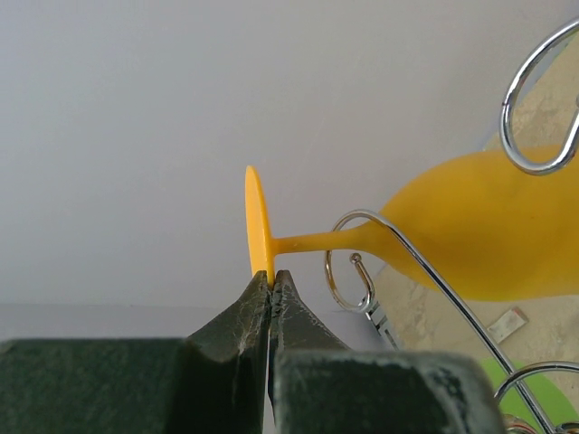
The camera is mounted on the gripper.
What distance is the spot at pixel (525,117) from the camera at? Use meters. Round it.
Roughly 0.44m.
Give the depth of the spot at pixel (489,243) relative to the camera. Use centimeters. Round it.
I'd estimate 15cm.
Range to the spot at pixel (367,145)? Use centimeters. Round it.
The spot at pixel (367,145) sits about 44cm away.
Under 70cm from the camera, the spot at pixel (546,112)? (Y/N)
Y.
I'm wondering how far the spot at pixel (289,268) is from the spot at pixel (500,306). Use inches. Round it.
About 11in apart.
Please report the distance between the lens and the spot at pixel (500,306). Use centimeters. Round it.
It's roughly 43cm from the lens.
